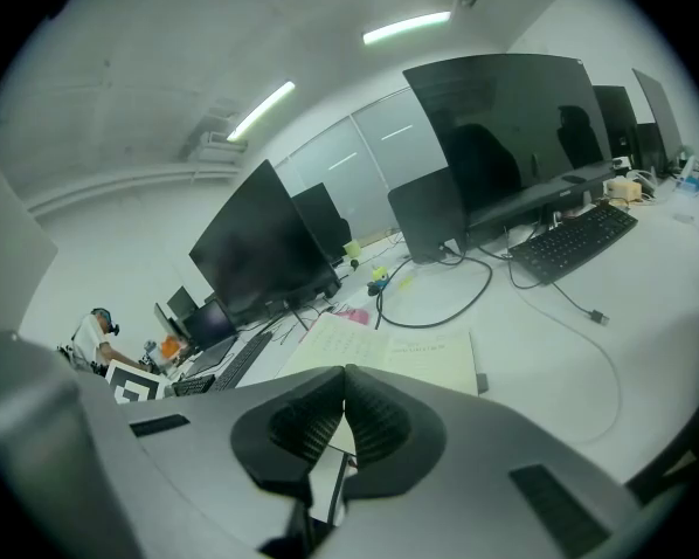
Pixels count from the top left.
farther from camera: the surface at <338, 397> or the surface at <455, 306>? Return JSON.
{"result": "surface at <455, 306>"}
closer to camera: the surface at <194, 299> or the surface at <481, 199>? Return JSON.
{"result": "surface at <481, 199>"}
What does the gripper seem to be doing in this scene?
It seems to be working over a desk, with its jaws near the paper pages.
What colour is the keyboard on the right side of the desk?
Black
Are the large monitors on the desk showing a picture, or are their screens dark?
Their screens are dark.
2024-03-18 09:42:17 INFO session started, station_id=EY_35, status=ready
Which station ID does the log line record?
EY_35
Depth-wise, which is further back, the notebook at <387, 350> or the surface at <390, 195>? Return JSON.
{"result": "surface at <390, 195>"}
